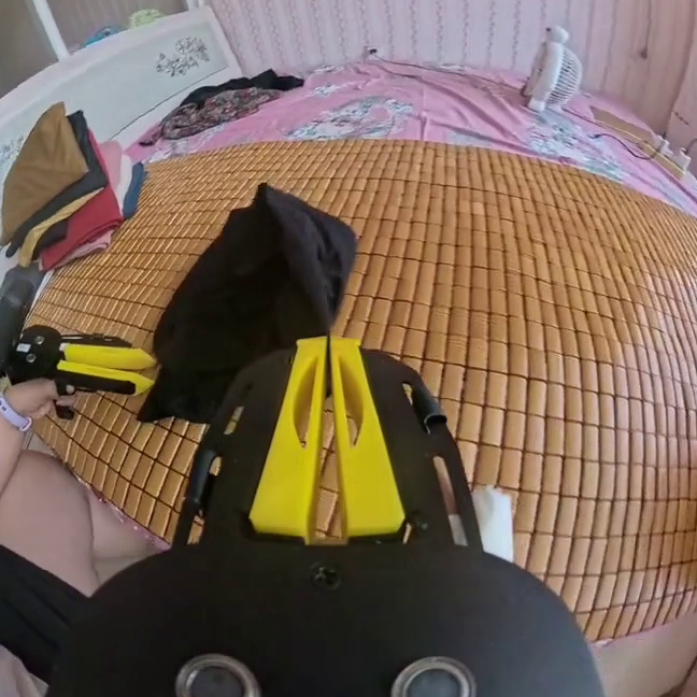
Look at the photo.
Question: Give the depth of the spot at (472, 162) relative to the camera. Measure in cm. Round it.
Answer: 48 cm

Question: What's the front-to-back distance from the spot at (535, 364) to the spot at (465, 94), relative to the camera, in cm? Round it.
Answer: 41 cm

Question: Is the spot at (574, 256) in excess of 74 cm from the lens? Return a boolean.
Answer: False

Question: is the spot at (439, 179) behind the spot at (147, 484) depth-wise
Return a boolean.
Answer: True

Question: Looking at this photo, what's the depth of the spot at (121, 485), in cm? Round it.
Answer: 26 cm

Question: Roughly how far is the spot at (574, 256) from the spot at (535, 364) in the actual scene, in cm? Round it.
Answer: 20 cm

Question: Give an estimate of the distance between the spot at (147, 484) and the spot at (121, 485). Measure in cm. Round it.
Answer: 4 cm

